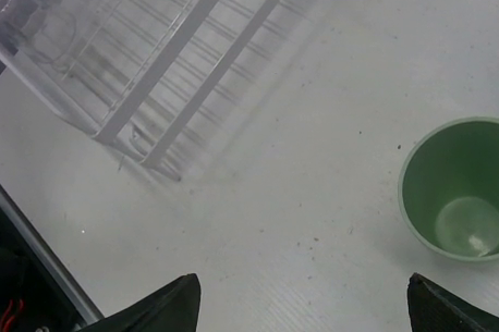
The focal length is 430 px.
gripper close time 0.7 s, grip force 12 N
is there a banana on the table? No, there's no banana in view.
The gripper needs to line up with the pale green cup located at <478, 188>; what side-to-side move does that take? 4.9 in right.
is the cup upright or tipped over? upright
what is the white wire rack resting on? the white surface
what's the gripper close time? The gripper close time is 0.7 s.
